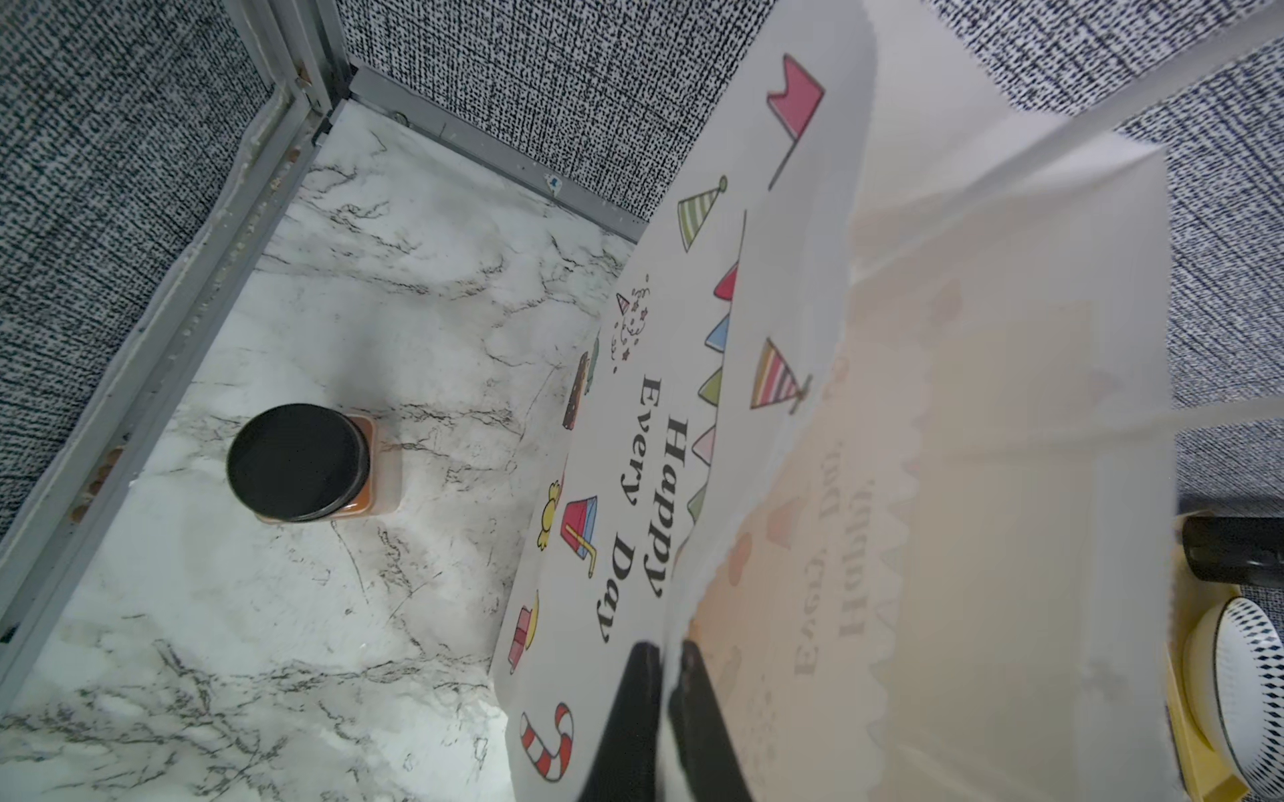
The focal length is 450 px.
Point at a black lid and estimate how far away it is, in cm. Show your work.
Pixel: (301, 452)
Edge pixels: (298, 404), (298, 520)
Size in the image = 520 − 404 = 116 px
Physical size ≈ 4.1 cm
Depth = focal length × physical size / size in the image = 450 × 4.1 / 116 = 15.9 cm
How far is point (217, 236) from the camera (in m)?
0.30
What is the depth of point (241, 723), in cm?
22.8
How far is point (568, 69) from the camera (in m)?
0.30
